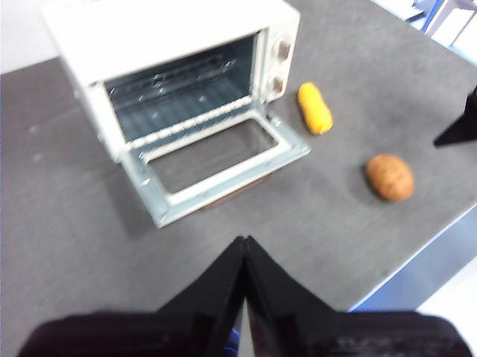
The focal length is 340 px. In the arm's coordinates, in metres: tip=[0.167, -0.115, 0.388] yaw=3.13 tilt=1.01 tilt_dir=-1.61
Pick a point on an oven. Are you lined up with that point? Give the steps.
Oven: pixel (171, 45)
Spot straight below the gripper: below the image
Offset right in the image ≈ -0.095 m
Offset up in the image ≈ 0.392 m
Image right, in the arm's axes = (cos(yaw), sin(yaw)) = (cos(3.13), sin(3.13)) = (-1.000, 0.012)
Image up, in the arm's axes = (-sin(yaw), cos(yaw)) = (-0.012, -1.000)
Move = offset right · image right + offset up · image up = -0.095 · (-1.000, 0.012) + 0.392 · (-0.012, -1.000) = (0.090, -0.393) m
Target = tip + move = (0.167, -0.115) + (0.090, -0.393) = (0.257, -0.508) m
Length of the move = √(0.090² + (-0.393)²) = 0.403 m
Lined up (within 0.02 m)? 0.403 ≥ 0.02, so no
